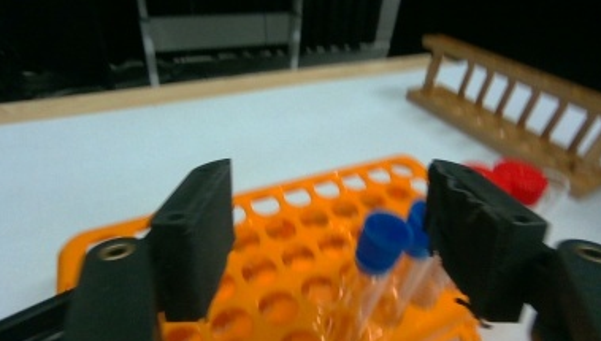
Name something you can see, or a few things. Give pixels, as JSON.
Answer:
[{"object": "wooden rack", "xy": [519, 116]}, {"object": "blue-capped tube", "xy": [382, 241]}]

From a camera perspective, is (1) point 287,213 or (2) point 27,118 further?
(2) point 27,118

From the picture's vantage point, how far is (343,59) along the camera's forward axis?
246.1cm

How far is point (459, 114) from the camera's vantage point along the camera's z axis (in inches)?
16.98

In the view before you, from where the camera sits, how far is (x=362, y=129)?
407 mm

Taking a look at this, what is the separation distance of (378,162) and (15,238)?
0.870 feet

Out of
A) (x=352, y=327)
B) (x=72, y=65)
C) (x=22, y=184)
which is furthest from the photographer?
(x=72, y=65)

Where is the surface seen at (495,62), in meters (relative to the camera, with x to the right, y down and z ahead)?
(0.214, -0.118, 0.377)

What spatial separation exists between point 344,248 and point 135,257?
0.147 meters

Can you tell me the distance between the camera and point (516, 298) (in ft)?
0.231

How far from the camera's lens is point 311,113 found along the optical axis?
427 mm

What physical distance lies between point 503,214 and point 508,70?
1.203ft

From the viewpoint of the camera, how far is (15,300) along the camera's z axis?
0.200 metres

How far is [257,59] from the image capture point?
2.308m

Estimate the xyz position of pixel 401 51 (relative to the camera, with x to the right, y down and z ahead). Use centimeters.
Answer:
(45.5, -53.4, 155.0)

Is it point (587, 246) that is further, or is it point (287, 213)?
point (287, 213)

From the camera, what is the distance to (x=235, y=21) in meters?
1.717

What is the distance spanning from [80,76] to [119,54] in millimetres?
427
